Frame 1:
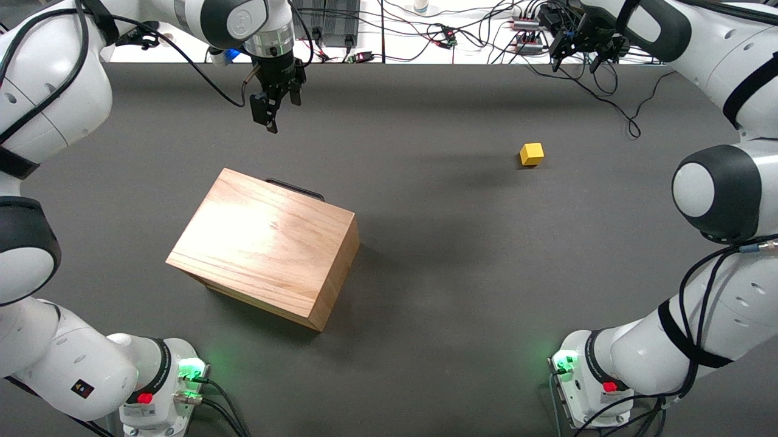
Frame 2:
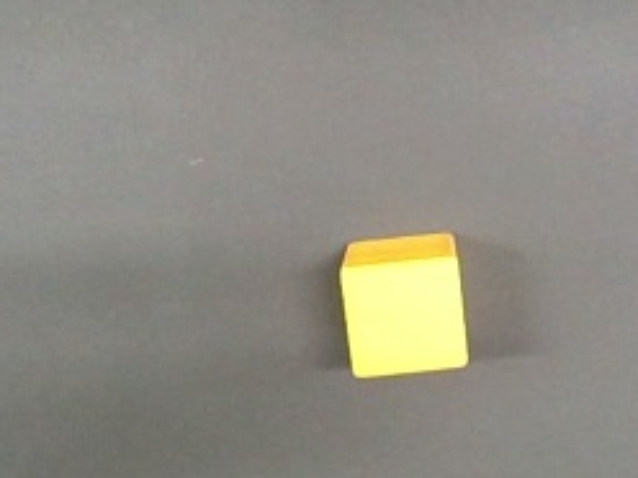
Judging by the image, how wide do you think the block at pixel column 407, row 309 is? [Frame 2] roughly 0.052 metres
